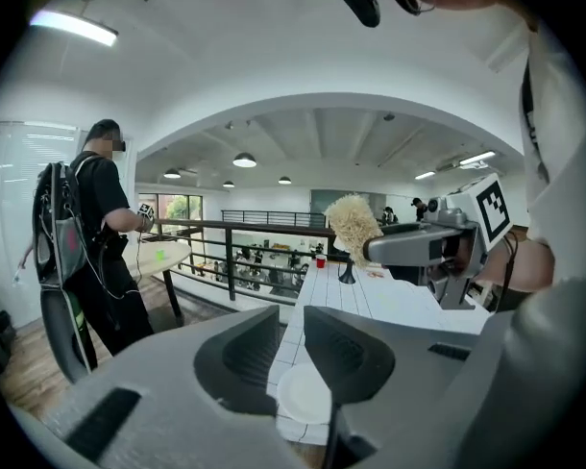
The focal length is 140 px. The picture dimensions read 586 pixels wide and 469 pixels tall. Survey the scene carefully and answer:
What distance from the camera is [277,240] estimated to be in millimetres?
7210

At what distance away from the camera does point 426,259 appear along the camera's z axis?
0.328 ft

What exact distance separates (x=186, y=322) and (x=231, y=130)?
4.915m

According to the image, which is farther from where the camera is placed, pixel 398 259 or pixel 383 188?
pixel 383 188

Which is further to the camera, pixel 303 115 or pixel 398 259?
pixel 303 115

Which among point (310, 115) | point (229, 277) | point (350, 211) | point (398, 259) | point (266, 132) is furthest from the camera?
point (266, 132)

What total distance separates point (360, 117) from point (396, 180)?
4439mm

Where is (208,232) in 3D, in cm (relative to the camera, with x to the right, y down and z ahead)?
(-441.1, -13.4, 701.1)

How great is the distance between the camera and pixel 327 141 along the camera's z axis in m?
4.799

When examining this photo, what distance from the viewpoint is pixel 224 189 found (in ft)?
21.724

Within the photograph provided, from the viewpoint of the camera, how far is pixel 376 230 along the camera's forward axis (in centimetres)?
14.3

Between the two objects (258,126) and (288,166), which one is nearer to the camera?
(258,126)

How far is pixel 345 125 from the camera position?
3.686 m

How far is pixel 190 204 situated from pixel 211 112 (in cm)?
659.0

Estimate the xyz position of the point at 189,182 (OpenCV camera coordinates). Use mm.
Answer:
(-4251, -2178, 5077)

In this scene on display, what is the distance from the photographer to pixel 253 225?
1311 mm

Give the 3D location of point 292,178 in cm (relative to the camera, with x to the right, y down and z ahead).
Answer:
(-2.1, -272.4, 677.2)

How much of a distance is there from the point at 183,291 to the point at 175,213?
18.941ft

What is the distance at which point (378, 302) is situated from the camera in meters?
0.582

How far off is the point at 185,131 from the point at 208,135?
117.26 inches

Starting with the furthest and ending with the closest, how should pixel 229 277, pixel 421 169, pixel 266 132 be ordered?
pixel 421 169 > pixel 266 132 > pixel 229 277

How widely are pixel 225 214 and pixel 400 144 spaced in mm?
8704

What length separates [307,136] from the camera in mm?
4533
